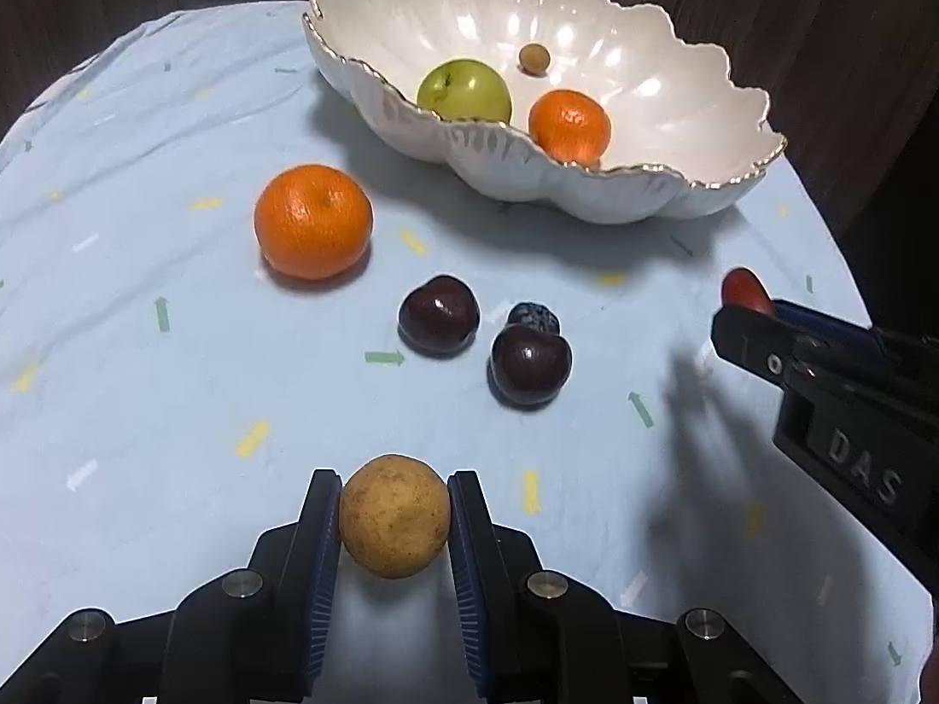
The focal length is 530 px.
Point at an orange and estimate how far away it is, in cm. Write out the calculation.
Location: (312, 218)
Opposite edges: (258, 240), (370, 203)
Apparent size = √((370 − 258)² + (240 − 203)²) = 118 px
Real size ≈ 4.6 cm
Depth = focal length × real size ÷ apparent size = 530 × 4.6 ÷ 118 = 20.7 cm
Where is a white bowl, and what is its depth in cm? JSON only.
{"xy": [691, 145], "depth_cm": 27.6}
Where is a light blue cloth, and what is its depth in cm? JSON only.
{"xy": [122, 450], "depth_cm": 16.3}
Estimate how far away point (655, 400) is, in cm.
19.1
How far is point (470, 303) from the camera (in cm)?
19.0
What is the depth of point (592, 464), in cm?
17.5
